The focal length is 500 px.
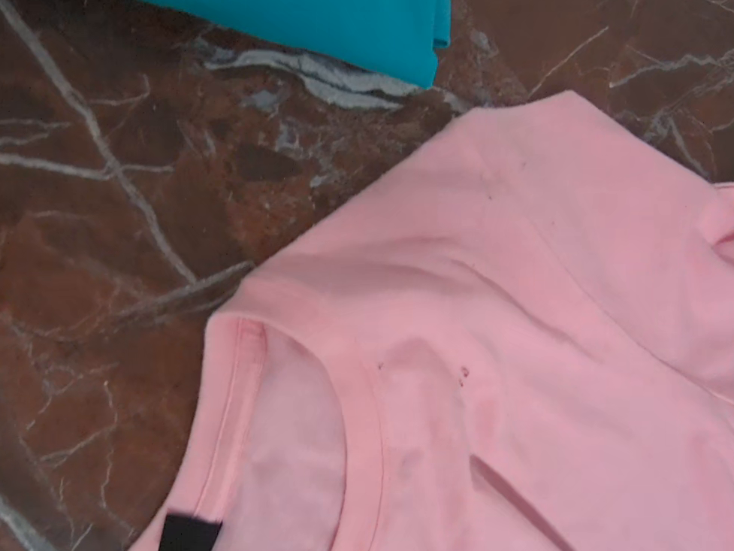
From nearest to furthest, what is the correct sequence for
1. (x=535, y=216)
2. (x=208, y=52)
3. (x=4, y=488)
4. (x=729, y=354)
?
(x=4, y=488), (x=208, y=52), (x=535, y=216), (x=729, y=354)

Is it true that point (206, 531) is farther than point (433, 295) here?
No

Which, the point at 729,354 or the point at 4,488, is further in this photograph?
the point at 729,354

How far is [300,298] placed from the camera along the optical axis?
0.671 ft

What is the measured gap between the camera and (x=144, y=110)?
0.673 ft

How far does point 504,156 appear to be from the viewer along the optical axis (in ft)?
0.79

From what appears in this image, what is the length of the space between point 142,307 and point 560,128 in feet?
0.67

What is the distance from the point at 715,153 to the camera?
0.931ft

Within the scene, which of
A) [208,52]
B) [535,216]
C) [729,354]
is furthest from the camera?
[729,354]

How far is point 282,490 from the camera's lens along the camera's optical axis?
20.2 cm

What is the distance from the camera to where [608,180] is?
261 millimetres

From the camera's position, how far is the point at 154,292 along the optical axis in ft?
0.65

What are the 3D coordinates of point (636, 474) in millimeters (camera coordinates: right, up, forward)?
(131, -92, 249)

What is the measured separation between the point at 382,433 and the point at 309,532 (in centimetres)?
4.9

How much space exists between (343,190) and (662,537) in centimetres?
22.1

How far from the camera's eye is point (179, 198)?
205 millimetres

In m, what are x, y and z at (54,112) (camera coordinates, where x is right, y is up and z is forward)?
(-0.122, 0.059, 0.196)

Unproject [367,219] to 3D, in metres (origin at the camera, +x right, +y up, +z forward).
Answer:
(-0.001, 0.021, 0.220)

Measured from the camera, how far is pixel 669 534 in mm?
250

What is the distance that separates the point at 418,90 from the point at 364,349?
0.11 m

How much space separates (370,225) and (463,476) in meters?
0.11

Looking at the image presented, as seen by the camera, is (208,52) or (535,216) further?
(535,216)

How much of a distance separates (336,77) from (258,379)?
128 millimetres
